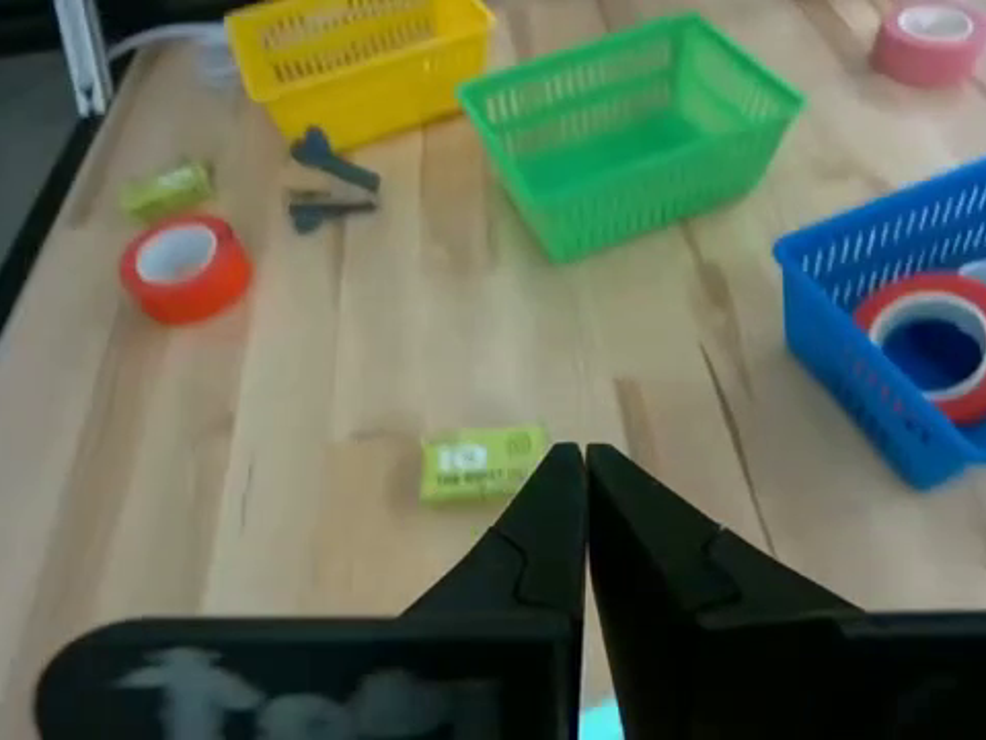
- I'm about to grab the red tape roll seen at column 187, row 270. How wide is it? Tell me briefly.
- Looks like 2.2 inches.
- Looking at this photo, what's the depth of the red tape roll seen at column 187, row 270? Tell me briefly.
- 14.2 inches.
